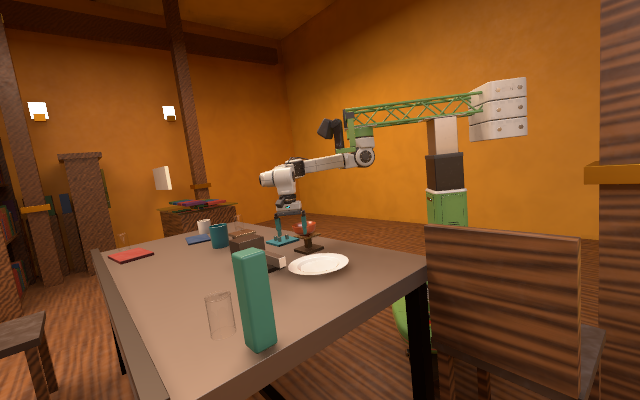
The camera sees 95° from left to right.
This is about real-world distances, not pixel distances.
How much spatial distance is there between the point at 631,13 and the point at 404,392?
1.763 metres

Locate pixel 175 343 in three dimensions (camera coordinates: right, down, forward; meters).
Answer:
(-0.350, 0.348, 0.716)

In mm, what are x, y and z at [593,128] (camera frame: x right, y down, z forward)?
(2797, -731, 3022)

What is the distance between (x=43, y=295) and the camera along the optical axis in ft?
11.155

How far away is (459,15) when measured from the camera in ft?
12.434

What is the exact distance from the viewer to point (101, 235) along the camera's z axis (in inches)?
157.09

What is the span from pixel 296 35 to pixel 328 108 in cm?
181.2

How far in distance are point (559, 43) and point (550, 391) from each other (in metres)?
3.685

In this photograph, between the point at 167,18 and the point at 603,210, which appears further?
the point at 167,18

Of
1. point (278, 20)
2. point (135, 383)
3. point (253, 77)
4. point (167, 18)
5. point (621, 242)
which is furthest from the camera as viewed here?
point (253, 77)

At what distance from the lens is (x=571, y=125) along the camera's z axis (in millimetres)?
3147

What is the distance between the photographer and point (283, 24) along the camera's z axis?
19.487 ft

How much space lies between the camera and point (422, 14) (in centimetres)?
414.6

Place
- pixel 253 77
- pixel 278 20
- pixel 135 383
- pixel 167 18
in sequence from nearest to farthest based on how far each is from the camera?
1. pixel 135 383
2. pixel 167 18
3. pixel 278 20
4. pixel 253 77

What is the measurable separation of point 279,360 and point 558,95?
3965 mm

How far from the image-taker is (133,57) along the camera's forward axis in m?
4.853

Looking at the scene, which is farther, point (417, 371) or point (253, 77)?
point (253, 77)

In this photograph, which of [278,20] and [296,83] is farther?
[296,83]

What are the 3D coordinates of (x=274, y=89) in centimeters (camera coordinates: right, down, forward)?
(-101.3, -246.1, 658.1)

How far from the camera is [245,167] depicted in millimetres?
6177

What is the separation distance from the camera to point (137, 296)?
3.411 ft

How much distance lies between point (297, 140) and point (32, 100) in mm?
4403

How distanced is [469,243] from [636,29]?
96.1 cm
